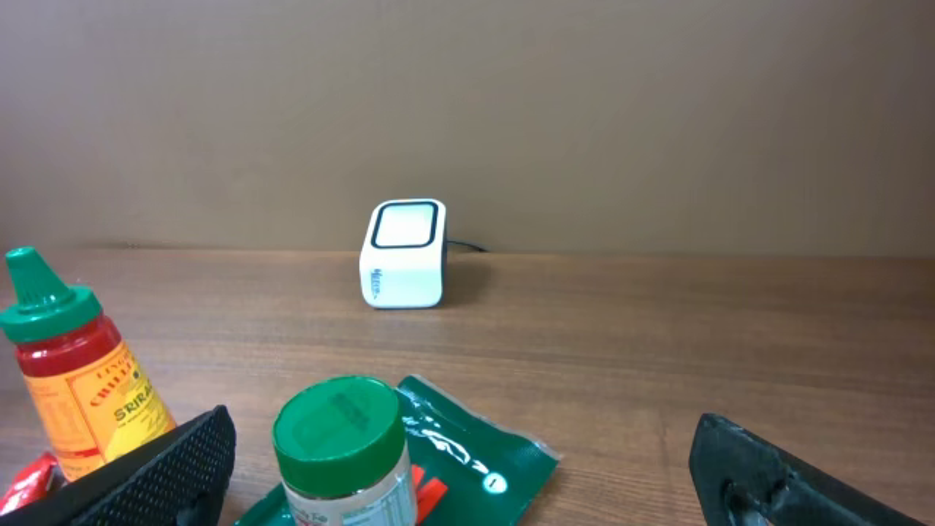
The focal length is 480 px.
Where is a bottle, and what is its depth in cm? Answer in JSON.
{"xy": [102, 409], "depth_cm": 25.6}
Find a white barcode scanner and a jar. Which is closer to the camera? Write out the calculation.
White barcode scanner: at (403, 253), depth ≈ 50.9 cm
Jar: at (339, 433), depth ≈ 23.1 cm
Comparison: 23.1 < 50.9
Answer: jar
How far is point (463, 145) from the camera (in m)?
0.592
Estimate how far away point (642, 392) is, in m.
0.376
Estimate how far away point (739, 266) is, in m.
0.558
